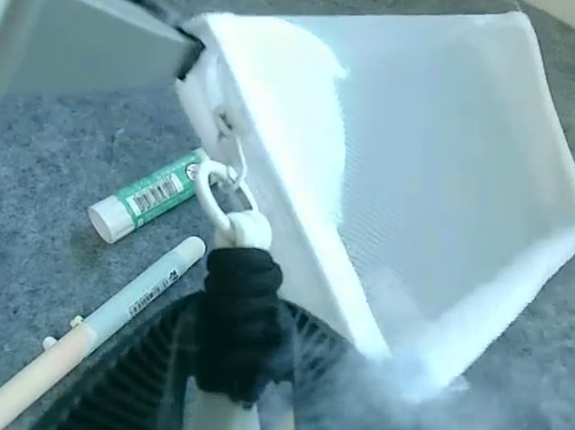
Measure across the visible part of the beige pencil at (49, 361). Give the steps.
Real size ≈ 1.2 cm
Edge pixels: (41, 352), (62, 376)
Size in the image = √((62 − 41)² + (376 − 352)²) = 32 px
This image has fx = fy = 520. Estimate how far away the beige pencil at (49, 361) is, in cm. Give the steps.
Depth = focal length × real size ÷ size in the image = 520 × 1.2 ÷ 32 = 19.5 cm
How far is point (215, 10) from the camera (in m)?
0.404
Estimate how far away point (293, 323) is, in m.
0.113
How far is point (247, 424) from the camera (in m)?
0.116
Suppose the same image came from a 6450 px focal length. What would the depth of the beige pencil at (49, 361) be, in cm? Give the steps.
Depth = focal length × real size ÷ size in the image = 6450 × 1.2 ÷ 32 = 241.9 cm
